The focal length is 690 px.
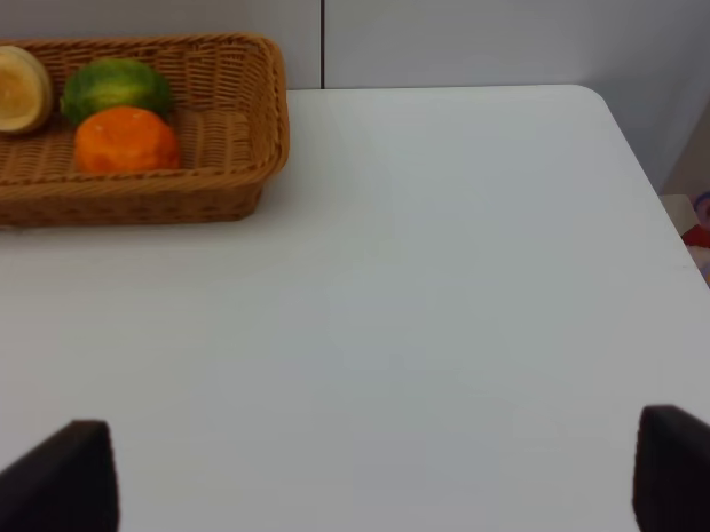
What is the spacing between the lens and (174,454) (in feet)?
1.322

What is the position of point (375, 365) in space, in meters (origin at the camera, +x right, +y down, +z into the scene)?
(0.013, 0.065, 0.450)

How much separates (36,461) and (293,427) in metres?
0.325

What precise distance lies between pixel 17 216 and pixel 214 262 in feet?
0.480

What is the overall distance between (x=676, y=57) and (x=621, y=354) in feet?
1.221

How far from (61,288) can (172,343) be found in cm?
9.8

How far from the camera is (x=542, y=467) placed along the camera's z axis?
403 mm

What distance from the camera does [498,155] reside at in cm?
61.6

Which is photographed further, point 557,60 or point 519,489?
point 557,60

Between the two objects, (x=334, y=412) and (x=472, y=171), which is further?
(x=472, y=171)

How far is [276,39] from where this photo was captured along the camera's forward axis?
63.8 centimetres

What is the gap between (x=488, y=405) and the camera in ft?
1.416

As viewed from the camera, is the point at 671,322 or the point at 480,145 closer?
the point at 671,322

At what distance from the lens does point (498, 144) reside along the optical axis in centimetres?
62.7

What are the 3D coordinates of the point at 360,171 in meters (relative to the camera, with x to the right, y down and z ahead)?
(0.004, -0.082, 0.595)

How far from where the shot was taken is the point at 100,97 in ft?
1.775

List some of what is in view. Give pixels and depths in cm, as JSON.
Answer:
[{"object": "tan basket", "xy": [159, 193], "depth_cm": 47.7}, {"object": "green fruit", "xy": [116, 87], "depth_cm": 54.4}, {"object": "orange fruit", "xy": [125, 141], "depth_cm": 50.1}]

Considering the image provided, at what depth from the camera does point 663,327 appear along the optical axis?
1.577ft
